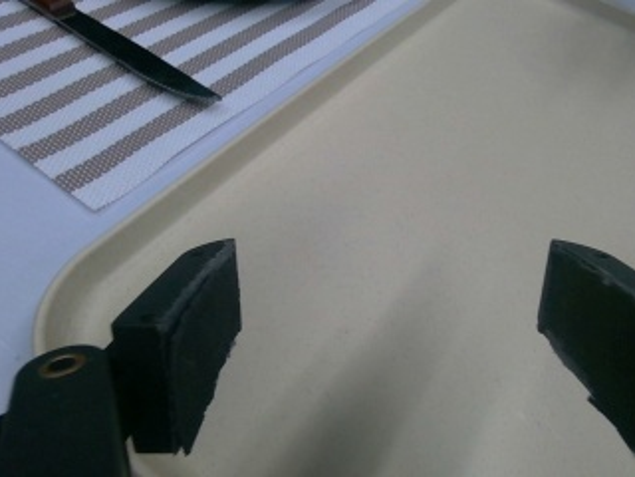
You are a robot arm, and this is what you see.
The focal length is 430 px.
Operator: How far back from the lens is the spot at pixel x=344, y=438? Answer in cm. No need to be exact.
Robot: Estimated at 13 cm.
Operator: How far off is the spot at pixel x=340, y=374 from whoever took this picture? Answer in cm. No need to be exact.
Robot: Estimated at 14 cm.
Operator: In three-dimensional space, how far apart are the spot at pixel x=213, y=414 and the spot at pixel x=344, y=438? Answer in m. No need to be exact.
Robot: They're about 0.04 m apart.
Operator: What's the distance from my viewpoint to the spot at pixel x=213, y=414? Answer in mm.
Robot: Around 134 mm.
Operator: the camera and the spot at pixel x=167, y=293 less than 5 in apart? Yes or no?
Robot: yes
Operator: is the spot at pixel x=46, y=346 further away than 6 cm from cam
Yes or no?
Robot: yes
